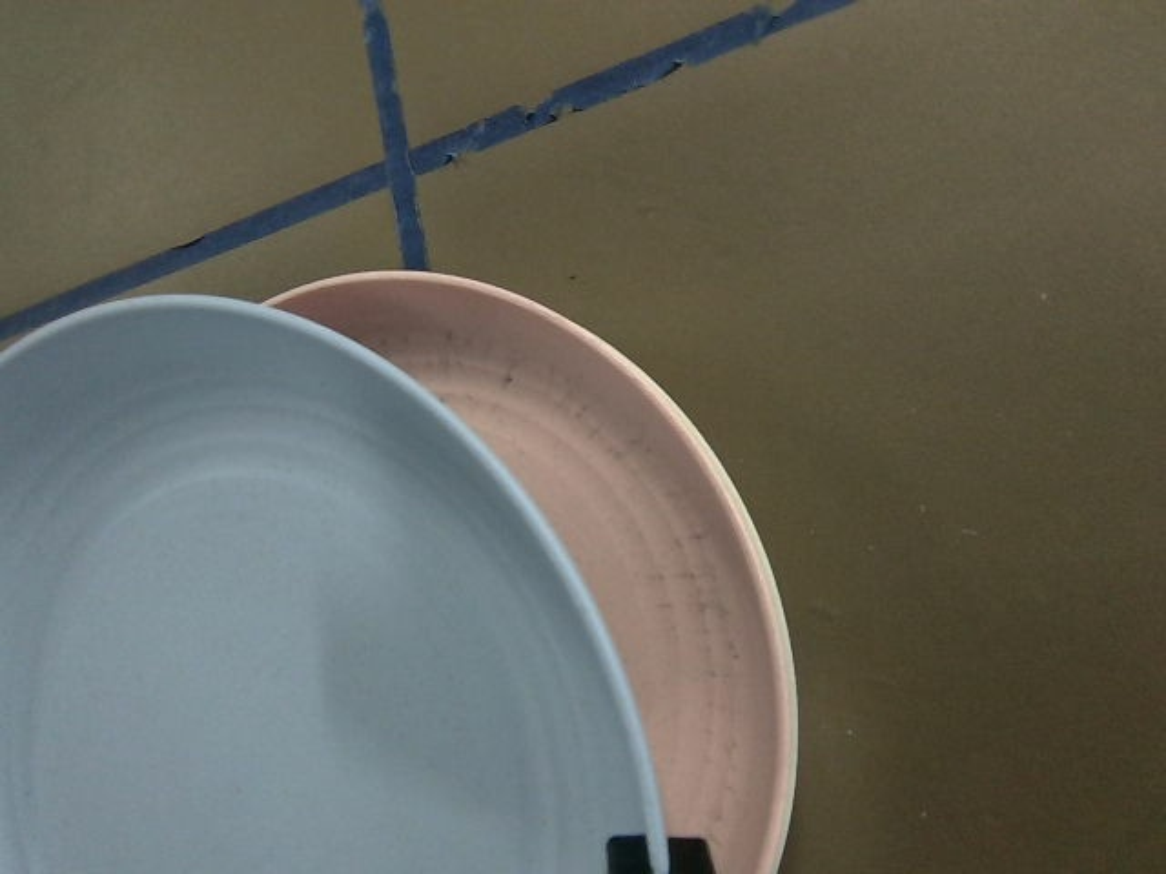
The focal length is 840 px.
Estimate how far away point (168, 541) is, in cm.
20.9
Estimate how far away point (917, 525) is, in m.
0.22
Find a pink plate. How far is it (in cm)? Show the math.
Location: (638, 496)
Edge pixels: (412, 273), (793, 777)
Size in the image = √((793 - 412)² + (777 - 273)²) = 632 px
Actual size ≈ 16.6 cm
Distance from the camera = focal length · actual size / size in the image = 840 · 16.6 / 632 = 22.1 cm
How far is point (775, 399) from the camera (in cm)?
23.5
